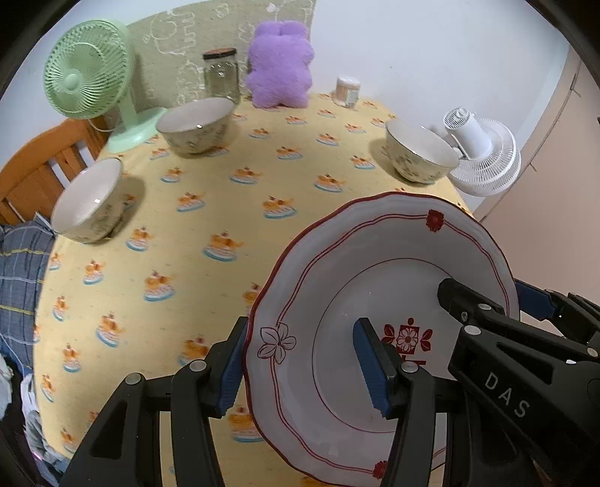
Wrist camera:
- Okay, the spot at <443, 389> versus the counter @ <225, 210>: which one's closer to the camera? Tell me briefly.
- The spot at <443, 389> is in front.
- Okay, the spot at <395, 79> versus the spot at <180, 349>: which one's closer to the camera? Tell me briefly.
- The spot at <180, 349> is in front.
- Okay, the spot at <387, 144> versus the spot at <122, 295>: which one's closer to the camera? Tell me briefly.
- The spot at <122, 295> is in front.
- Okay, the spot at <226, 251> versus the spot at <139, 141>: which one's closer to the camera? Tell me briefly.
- The spot at <226, 251> is in front.
